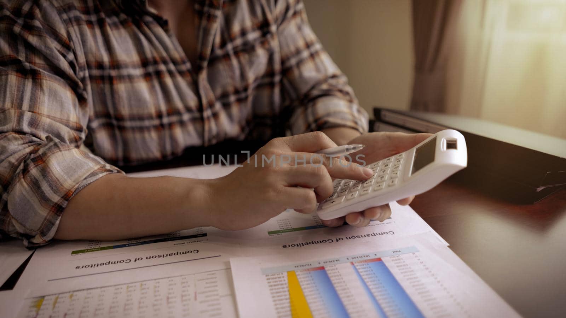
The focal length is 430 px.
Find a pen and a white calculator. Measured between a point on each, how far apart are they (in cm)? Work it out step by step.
Pen: at (341, 150), depth: about 45.3 cm
White calculator: at (399, 175), depth: about 40.6 cm
Gap across the image: about 5.5 cm
Depth gap = 45.3 - 40.6 = 4.7 cm
Straight-line distance = sqrt(gap across the image^2 + depth gap^2) = sqrt(5.5^2 + 4.7^2) = 7.2 cm
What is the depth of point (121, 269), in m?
0.401
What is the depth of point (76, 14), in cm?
57.0
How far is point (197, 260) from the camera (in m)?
0.412
